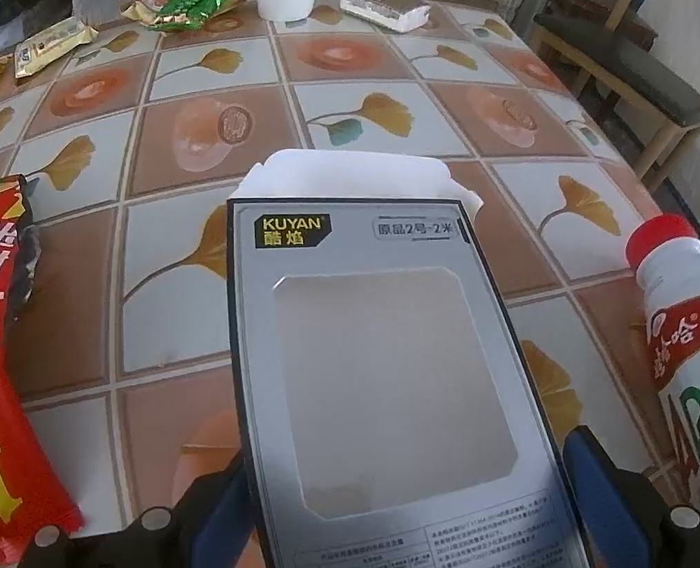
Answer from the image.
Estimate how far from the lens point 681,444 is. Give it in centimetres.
12.3 centimetres
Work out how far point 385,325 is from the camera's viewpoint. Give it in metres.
0.114 metres
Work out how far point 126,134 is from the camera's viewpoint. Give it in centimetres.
22.2 centimetres
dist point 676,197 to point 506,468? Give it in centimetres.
148.2 centimetres
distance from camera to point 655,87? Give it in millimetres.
620 millimetres
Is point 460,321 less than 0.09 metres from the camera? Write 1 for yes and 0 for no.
0
